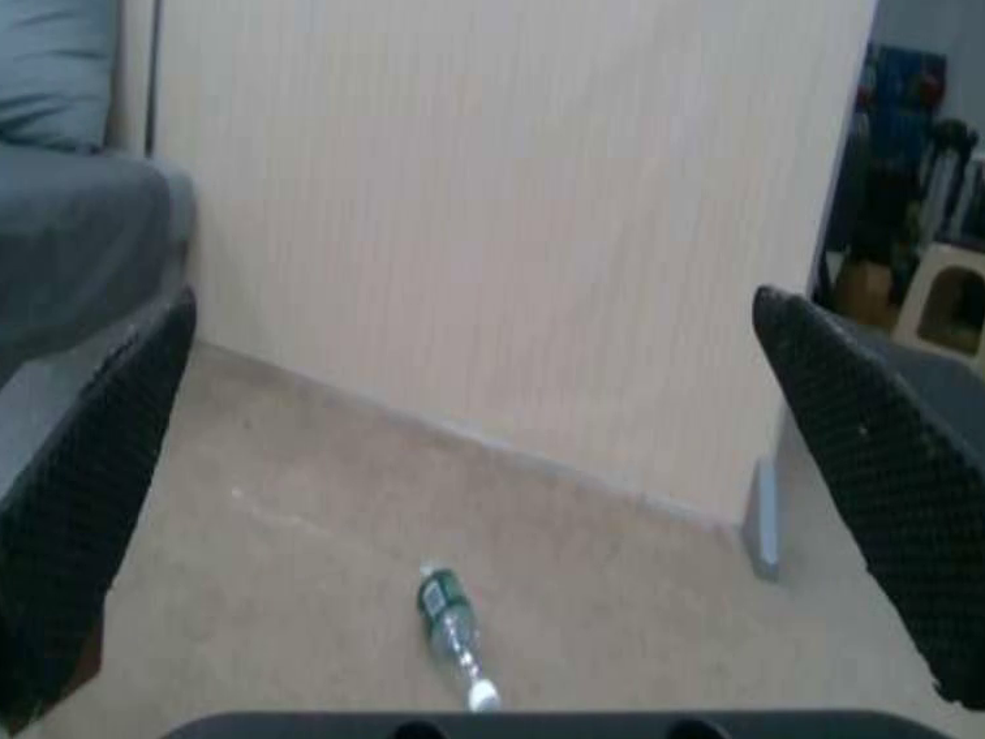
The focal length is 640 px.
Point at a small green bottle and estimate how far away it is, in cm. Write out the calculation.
Location: (452, 626)
Endpoints: (430, 647), (480, 632)
Size in the image = √((480 − 430)² + (647 − 632)²) = 52 px
Actual size ≈ 6.1 cm
Depth = focal length × actual size ÷ size in the image = 640 × 6.1 ÷ 52 = 75.1 cm
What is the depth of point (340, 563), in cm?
83.9
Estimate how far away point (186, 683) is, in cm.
62.8
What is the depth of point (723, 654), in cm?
81.6
